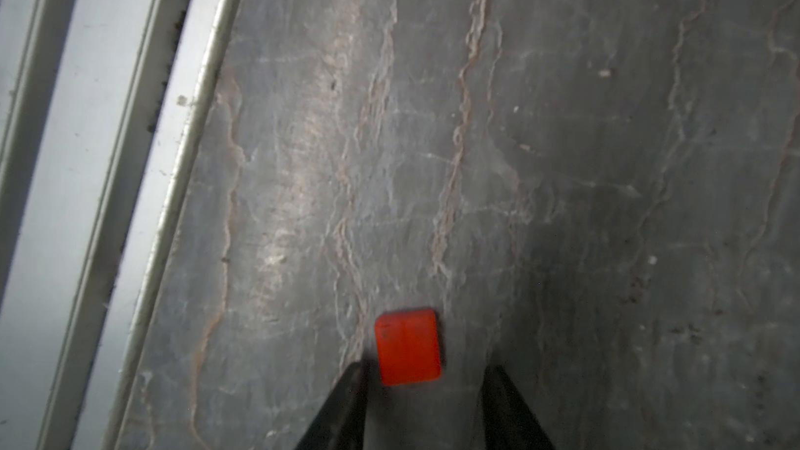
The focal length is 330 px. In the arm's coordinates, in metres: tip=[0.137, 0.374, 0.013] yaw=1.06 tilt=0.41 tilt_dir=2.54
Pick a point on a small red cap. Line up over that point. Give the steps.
Small red cap: at (407, 346)
Where the gripper would land: (433, 380)
Offset right in the image: about -0.007 m
Offset up in the image: about 0.011 m
Image right, in the arm's axes = (cos(yaw), sin(yaw)) = (cos(1.06), sin(1.06)) = (0.489, 0.872)
Image up, in the arm's axes = (-sin(yaw), cos(yaw)) = (-0.872, 0.489)
Move = offset right * image right + offset up * image up = -0.007 * (0.489, 0.872) + 0.011 * (-0.872, 0.489) = (-0.013, -0.001) m
Goal = tip + move = (0.137, 0.374) + (-0.013, -0.001) = (0.124, 0.373) m
Distance to move = sqrt((-0.013)^2 + (-0.001)^2) = 0.013 m
Lined up already (within 0.02 m)? 0.013 < 0.02, so yes
